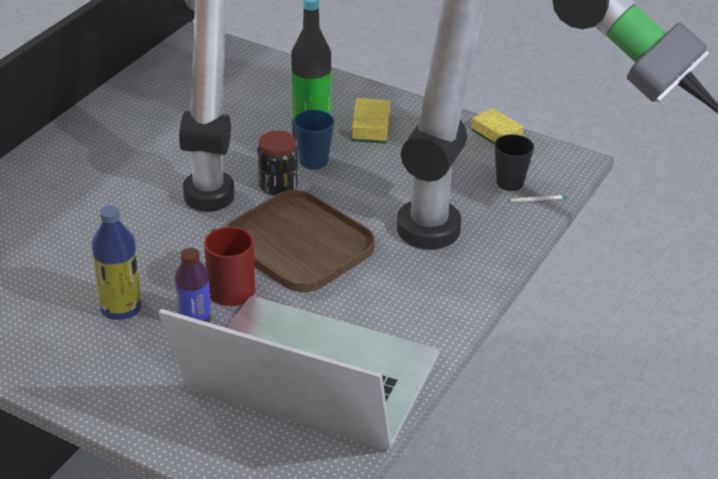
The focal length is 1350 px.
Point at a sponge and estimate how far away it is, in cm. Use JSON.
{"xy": [371, 120], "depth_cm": 265.2}
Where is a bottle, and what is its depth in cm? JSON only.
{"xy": [116, 267], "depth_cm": 216.4}
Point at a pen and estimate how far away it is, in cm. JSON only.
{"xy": [538, 198], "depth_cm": 251.1}
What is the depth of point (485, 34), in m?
4.78
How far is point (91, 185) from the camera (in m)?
2.53
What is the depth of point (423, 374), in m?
2.13
